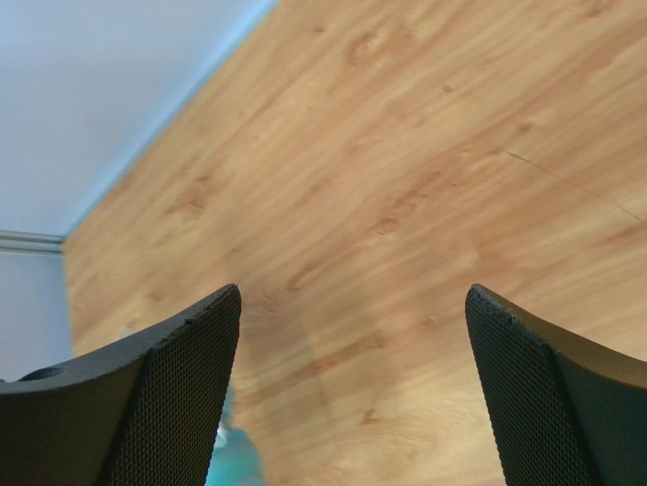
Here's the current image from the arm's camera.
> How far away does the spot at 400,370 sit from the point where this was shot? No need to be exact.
39 centimetres
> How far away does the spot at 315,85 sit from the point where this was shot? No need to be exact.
50 centimetres
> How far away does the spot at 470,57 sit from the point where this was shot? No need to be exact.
38 centimetres
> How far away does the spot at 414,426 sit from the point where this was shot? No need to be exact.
38 centimetres
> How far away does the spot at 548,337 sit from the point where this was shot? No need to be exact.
9 centimetres
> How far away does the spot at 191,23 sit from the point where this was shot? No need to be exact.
59 centimetres
